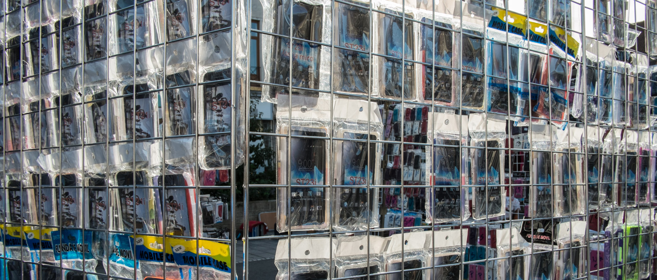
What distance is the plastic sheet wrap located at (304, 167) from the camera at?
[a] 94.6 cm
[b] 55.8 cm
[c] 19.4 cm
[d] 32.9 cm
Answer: a
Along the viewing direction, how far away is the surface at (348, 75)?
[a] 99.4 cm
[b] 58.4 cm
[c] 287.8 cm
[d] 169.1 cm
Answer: a
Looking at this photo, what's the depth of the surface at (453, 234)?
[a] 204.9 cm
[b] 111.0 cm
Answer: b
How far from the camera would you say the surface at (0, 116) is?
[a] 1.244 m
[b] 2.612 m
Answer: a
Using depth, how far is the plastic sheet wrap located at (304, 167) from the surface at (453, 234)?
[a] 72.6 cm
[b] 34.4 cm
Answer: b
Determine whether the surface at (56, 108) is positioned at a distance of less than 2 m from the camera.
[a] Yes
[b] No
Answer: a
